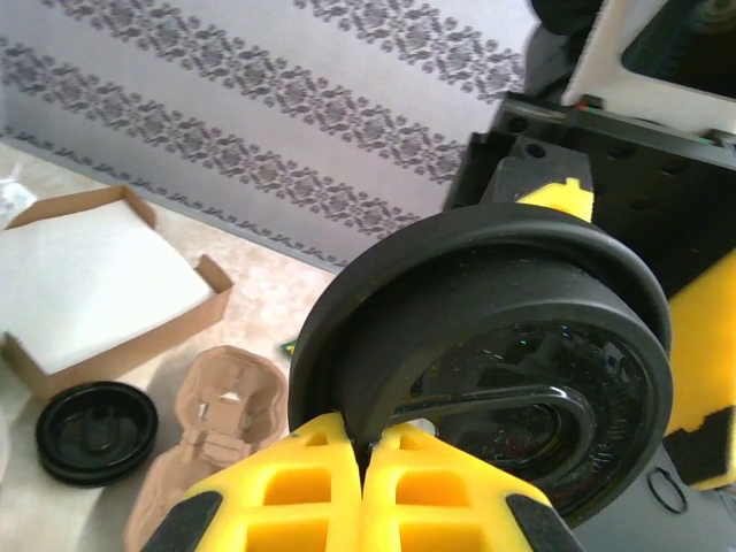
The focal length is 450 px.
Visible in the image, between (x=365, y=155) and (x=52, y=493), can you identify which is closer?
(x=52, y=493)

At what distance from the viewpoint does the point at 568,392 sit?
94 mm

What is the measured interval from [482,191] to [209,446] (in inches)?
13.29

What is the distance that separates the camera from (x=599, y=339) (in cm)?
8.9

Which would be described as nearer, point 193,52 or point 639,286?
point 639,286

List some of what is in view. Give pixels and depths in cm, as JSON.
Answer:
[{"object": "black plastic lid", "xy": [495, 288], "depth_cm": 8.0}]

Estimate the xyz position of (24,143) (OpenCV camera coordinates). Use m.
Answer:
(-0.514, -0.209, 0.684)

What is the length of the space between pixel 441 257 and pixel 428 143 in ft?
1.973

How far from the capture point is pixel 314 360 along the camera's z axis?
0.308ft

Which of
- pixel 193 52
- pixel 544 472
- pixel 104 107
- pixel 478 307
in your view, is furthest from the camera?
pixel 104 107

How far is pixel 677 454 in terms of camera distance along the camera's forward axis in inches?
4.75

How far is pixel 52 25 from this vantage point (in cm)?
59.1

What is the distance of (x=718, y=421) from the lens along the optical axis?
11.1 centimetres

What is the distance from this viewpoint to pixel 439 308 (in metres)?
0.080

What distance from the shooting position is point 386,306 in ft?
0.287

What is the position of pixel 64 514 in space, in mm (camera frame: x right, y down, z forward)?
(-230, 183, 348)

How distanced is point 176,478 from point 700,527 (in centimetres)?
72.2

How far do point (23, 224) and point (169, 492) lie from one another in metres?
0.341
